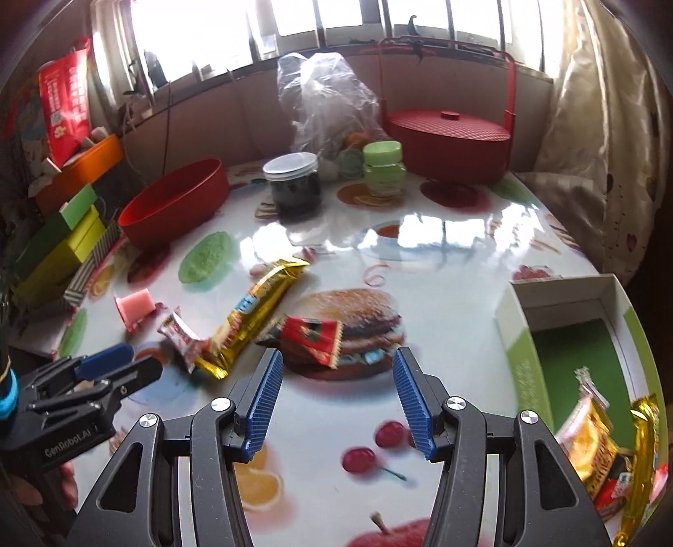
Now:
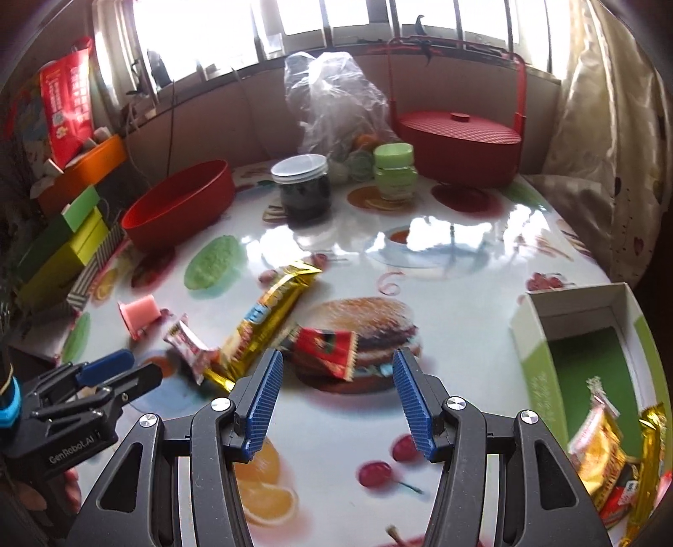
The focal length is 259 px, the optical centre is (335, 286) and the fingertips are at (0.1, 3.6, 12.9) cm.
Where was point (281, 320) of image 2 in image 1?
[269, 310]
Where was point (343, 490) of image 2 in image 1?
[328, 476]
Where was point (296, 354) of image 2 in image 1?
[283, 342]
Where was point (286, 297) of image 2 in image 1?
[274, 288]
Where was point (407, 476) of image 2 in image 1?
[390, 462]
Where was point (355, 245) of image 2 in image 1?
[345, 240]
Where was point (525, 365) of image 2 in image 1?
[510, 354]
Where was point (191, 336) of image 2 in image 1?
[183, 327]
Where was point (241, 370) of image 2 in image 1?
[230, 357]
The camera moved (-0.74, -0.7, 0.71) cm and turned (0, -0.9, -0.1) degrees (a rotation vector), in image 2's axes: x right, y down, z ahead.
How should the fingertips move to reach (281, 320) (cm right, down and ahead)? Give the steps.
Same point in image 1: (269, 310)
Lens distortion: small
With the camera's turn undone = (269, 310) rotated by (0, 0.9, 0.1) degrees = (273, 310)
Parallax in y = 310 - 320 = -10 px
Pixels from centre = 310 - 286 = 24 px
Depth = (focal length * move down - pixels from centre * move ahead) / parallax = (259 * (-0.7) - 24 * 0.71) / (-10) = (-181.3 - 17.04) / (-10) = -198.34 / (-10) = 19.8 cm
Right of the camera = (x - centre x) * depth / focal length = (281 - 335) * 19.8 / 259 = -4.1 cm
Down from the camera = (y - centre y) * depth / focal length = (320 - 286) * 19.8 / 259 = 2.6 cm
Offset = (right, down, depth) - fingertips = (-4.1, 2.6, 19.8) - (0.1, 3.6, 12.9) = (-4.2, -1.0, 6.9) cm
Is that point where the fingertips would close? no
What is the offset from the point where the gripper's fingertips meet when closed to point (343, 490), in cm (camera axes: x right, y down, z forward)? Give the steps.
Same point in image 1: (328, 476)
Lens distortion: too large to triangulate
Depth by eye ~ 12.0 cm
Right of the camera ~ 0.5 cm
Down from the camera ~ 12.3 cm
Offset = (right, down, depth) - fingertips = (0.5, 12.3, 12.0) - (0.1, 3.6, 12.9) = (0.4, 8.7, -0.9) cm
Is that point where the fingertips would close? no
